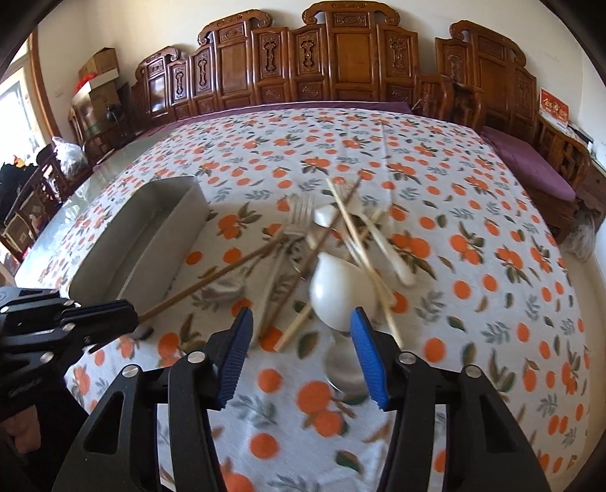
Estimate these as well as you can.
1. Depth reading at the point at 230,425?
Its depth is about 5.3 in.
2. Note to self: check how much farther the point at 252,249 is from the camera than the point at 350,390.
3.9 in behind.
3. Tell me the distance from the viewpoint to the white spoon @ 340,295.
I'd say 6.8 in.
4. How far does the camera sit from the point at 320,342?
Roughly 6.8 in from the viewpoint.
5. I need to know: is the point at 117,239 nearer the camera than the point at 291,129 is? True or false?
True.
6. the depth at the point at 150,144?
25.1 in or so.
7. distance the point at 320,342 and the white spoon @ 340,295
Roughly 1.6 in.
